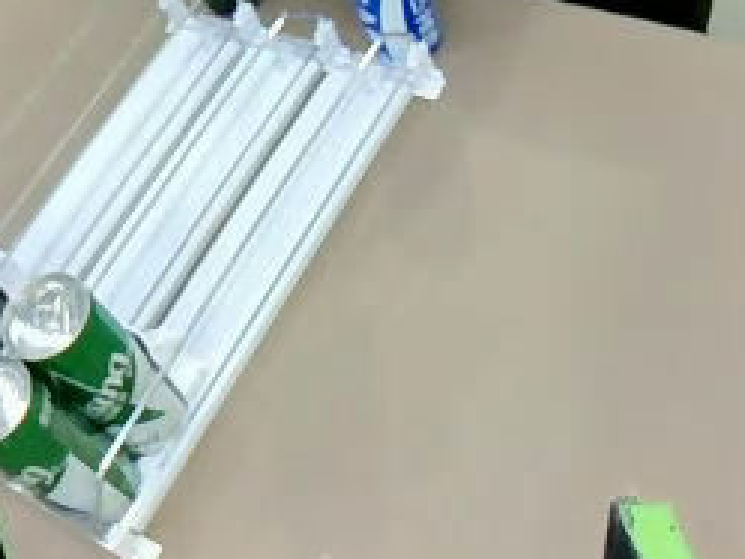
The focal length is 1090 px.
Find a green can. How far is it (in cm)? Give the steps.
Location: (55, 327)
Edges: (61, 400), (128, 333)
Size in the image = sqrt((128 - 61)**2 + (400 - 333)**2) = 95 px
Real size ~ 5.1 cm
Depth = focal length * real size / size in the image = 1090 * 5.1 / 95 = 58.5 cm
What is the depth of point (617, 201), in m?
0.651
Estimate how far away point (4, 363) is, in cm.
53.3
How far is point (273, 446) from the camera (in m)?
0.624
